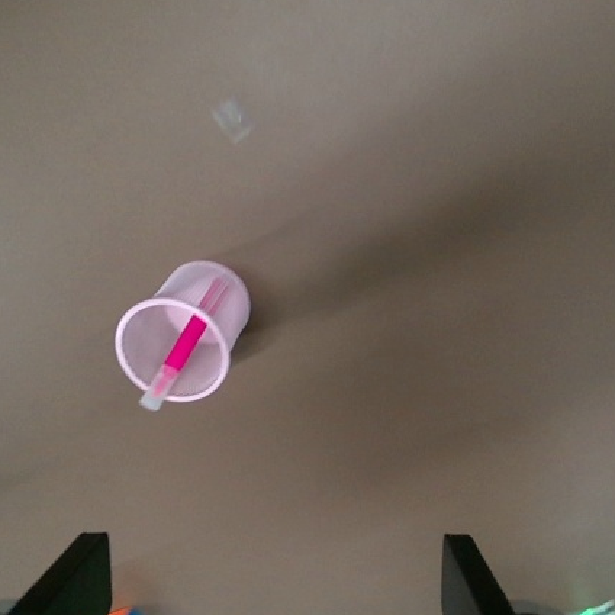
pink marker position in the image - (183,347)
